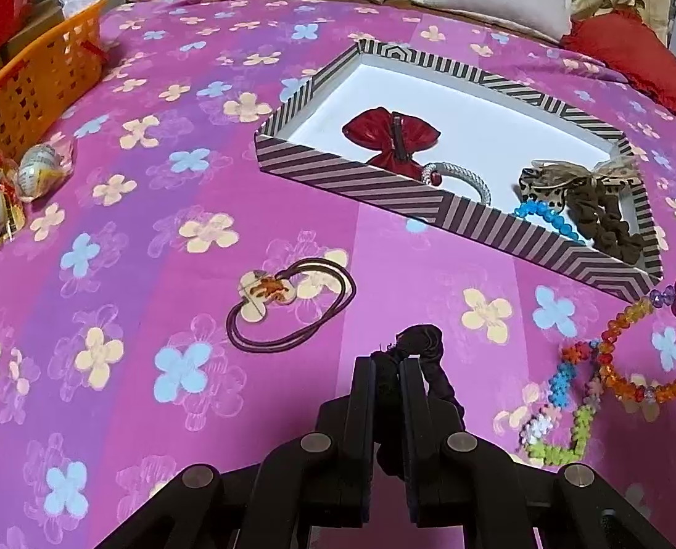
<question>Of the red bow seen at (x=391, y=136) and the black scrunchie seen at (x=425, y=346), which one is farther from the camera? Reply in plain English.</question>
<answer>Seen from the camera, of the black scrunchie seen at (x=425, y=346) and the red bow seen at (x=391, y=136) the further one is the red bow.</answer>
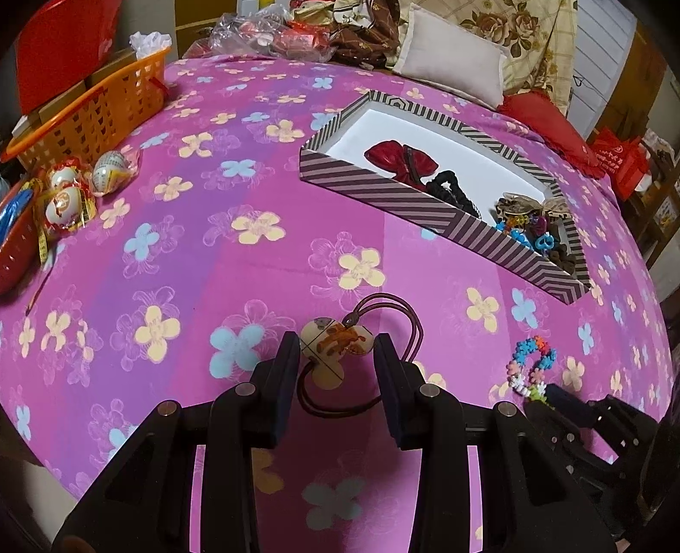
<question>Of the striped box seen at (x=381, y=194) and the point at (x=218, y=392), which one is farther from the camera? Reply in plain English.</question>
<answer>Seen from the camera, of the point at (x=218, y=392) and the striped box seen at (x=381, y=194) the further one is the striped box seen at (x=381, y=194).</answer>
